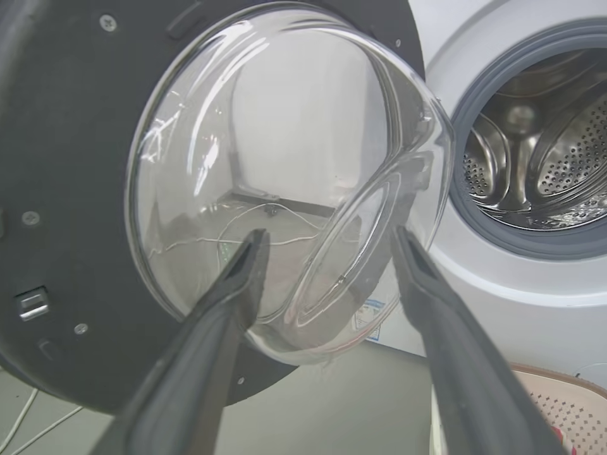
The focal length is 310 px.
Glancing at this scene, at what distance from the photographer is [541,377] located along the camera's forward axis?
0.471 metres

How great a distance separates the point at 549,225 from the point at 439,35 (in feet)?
1.149

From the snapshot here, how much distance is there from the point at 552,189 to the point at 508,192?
0.103 meters

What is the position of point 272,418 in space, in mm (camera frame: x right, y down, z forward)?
(-57, 362, 601)

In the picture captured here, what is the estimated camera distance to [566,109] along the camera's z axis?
636 millimetres

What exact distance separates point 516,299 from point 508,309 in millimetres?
24

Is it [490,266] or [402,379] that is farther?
[402,379]

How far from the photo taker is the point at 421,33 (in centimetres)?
38.9

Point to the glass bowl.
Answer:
(288,126)

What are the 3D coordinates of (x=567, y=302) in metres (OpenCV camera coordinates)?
(0.441, 0.127, 0.470)

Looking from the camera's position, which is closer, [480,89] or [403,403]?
[480,89]

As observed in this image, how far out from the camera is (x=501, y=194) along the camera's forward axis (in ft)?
2.595

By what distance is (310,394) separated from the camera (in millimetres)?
637

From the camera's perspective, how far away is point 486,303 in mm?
527

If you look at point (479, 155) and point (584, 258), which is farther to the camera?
point (479, 155)

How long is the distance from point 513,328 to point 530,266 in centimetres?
12.7

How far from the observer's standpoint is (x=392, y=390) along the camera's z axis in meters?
0.625

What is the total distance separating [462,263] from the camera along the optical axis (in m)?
0.530
